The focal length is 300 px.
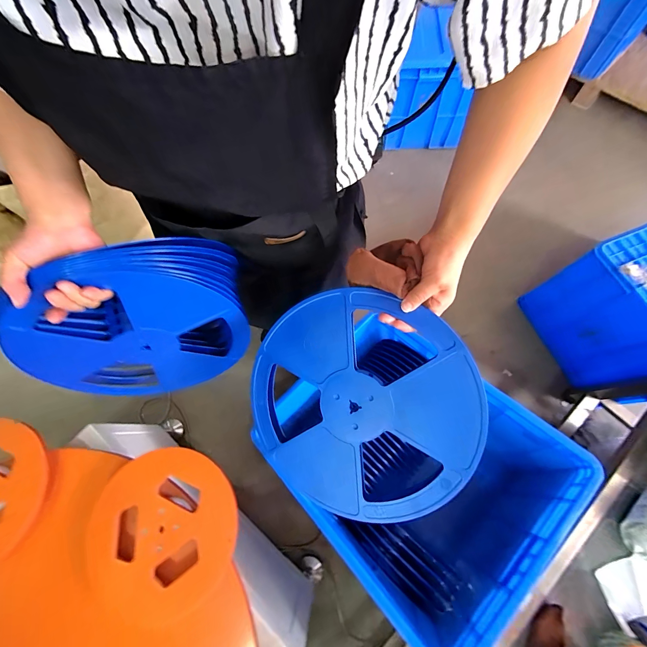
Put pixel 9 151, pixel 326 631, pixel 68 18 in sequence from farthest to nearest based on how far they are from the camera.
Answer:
pixel 326 631
pixel 9 151
pixel 68 18

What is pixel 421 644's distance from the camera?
525 mm

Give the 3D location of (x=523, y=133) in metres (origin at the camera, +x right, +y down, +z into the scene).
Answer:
(0.198, -0.188, 0.296)

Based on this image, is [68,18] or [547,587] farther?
[547,587]

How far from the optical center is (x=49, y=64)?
0.557ft

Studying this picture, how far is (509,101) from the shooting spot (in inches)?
11.23

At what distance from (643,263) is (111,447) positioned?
57.87 inches

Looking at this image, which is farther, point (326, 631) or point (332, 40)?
point (326, 631)

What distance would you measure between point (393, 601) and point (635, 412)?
0.958 metres

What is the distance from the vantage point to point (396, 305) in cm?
39.2

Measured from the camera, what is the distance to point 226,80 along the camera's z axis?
180 mm

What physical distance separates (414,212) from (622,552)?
150.5cm

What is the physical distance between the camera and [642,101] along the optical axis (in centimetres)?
142.5

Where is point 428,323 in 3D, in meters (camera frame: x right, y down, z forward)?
(0.135, 0.000, 0.384)

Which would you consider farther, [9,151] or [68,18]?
[9,151]

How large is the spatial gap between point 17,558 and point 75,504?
0.334ft

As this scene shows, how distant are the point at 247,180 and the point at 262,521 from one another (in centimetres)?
113.1

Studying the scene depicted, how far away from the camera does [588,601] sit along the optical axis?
566 mm

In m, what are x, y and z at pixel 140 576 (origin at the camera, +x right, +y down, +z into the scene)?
(-0.324, 0.447, 0.528)

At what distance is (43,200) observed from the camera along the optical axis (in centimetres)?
32.2

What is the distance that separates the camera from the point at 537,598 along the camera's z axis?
0.554m

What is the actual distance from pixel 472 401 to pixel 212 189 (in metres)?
0.369

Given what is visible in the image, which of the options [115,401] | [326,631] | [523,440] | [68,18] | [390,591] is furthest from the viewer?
[115,401]
